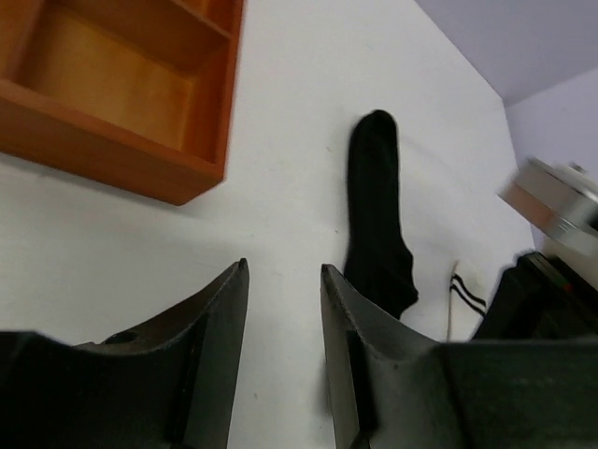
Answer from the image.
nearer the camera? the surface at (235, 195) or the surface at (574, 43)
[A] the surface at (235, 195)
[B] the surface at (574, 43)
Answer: A
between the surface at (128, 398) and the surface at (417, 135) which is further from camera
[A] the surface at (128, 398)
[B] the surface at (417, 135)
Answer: B
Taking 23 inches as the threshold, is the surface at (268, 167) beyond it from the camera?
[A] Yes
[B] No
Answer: B
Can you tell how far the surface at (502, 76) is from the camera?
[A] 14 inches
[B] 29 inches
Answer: B
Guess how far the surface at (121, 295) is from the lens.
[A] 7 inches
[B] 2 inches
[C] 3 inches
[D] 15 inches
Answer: A
